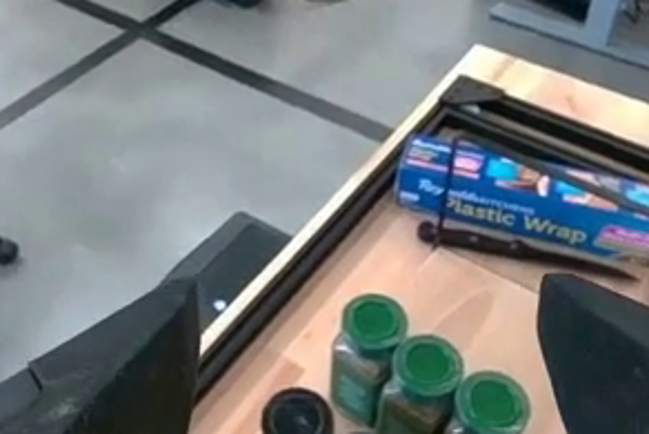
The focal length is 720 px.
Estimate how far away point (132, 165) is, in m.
2.00
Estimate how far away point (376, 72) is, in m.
2.33
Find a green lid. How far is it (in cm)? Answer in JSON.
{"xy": [494, 406], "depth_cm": 43.6}
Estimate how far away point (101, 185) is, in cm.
194.0
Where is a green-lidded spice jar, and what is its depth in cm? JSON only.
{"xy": [418, 395], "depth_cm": 44.4}
